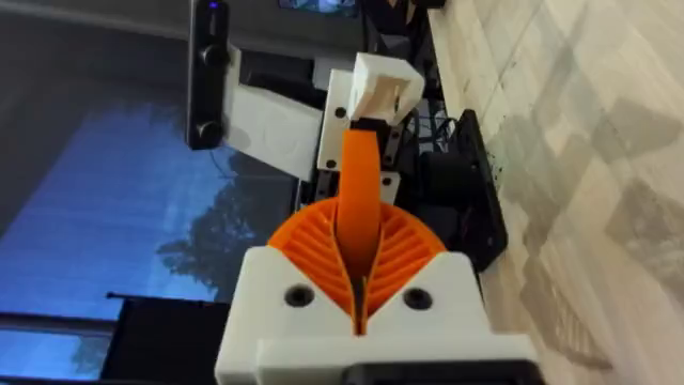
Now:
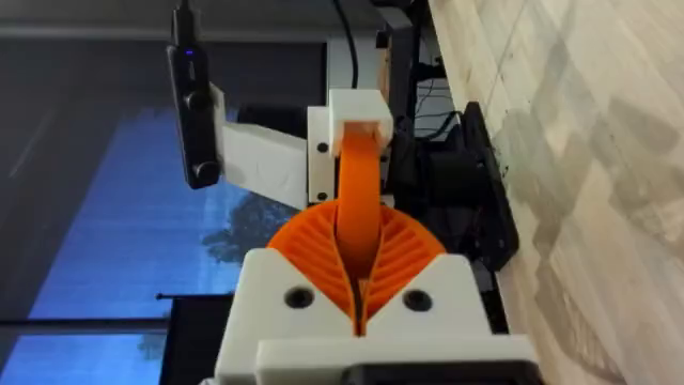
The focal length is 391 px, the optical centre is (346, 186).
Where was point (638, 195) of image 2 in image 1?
[639, 184]
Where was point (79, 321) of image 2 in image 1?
[14, 315]
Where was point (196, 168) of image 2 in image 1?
[199, 127]
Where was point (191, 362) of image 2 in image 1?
[134, 367]
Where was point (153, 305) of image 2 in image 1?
[101, 305]
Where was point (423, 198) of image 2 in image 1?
[416, 193]
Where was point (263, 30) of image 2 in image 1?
[253, 39]
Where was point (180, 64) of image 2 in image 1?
[201, 18]
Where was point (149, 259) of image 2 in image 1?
[103, 255]
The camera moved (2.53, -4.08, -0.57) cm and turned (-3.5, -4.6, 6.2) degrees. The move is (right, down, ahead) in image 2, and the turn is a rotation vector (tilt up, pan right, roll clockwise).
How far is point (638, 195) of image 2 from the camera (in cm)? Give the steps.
In image 1: (639, 184)
Lens distortion: small
Without the rotation = (639, 184) rotated by (3.5, 4.6, -6.2) degrees = (689, 123)
Disparity in y = 123 - 195 = -72 px
Pixels from centre = 123 - 186 = -63 px
Depth = (focal length * move down - pixels from centre * move ahead) / disparity = (391 * (-4.08) - (-63) * (-0.57)) / (-72) = (-1595.28 - 35.91) / (-72) = -1631.19 / (-72) = 22.7 cm
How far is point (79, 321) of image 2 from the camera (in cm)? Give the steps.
In image 1: (14, 315)
Lens distortion: small
Without the rotation = (14, 315) rotated by (3.5, 4.6, -6.2) degrees = (83, 313)
Disparity in y = 313 - 321 = -8 px, too small to triangulate
Depth ~ 193.3 cm
